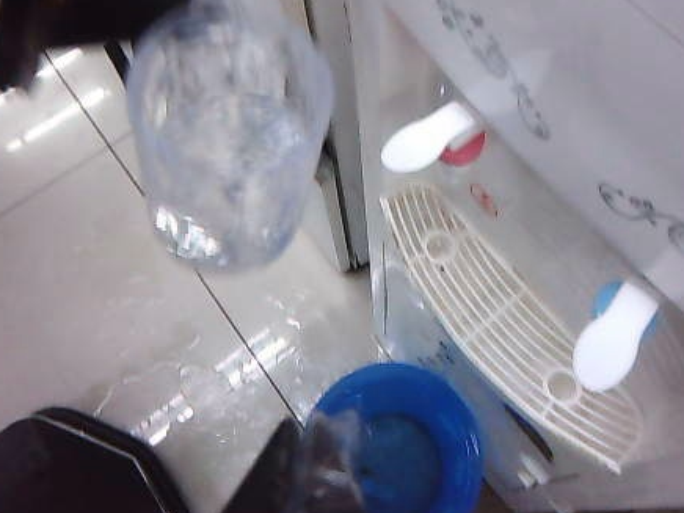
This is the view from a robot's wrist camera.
- The white lever at pixel (607, 345) or the blue bucket at pixel (419, 463): which one is nearer the camera? Use a full sentence.
- Of the white lever at pixel (607, 345) and the blue bucket at pixel (419, 463), the shallower in depth is the white lever.
- What does the drip tray at pixel (482, 300) measure across? Use a full sentence.
- A grasp on the drip tray at pixel (482, 300) requires a jaw opening of about 61 mm.
- How far back from the lens is the drip tray at pixel (482, 300)? Use a full sentence.
- The camera's distance to the drip tray at pixel (482, 300) comes out to 496 mm.
- What is the longest dimension of the drip tray at pixel (482, 300)? Use a full sentence.
- The length of the drip tray at pixel (482, 300) is about 229 mm.
- Calculate the distance from the drip tray at pixel (482, 300) to the blue bucket at pixel (419, 463). Use a full sentence.
- The blue bucket at pixel (419, 463) lies at a distance from the drip tray at pixel (482, 300) of about 493 mm.
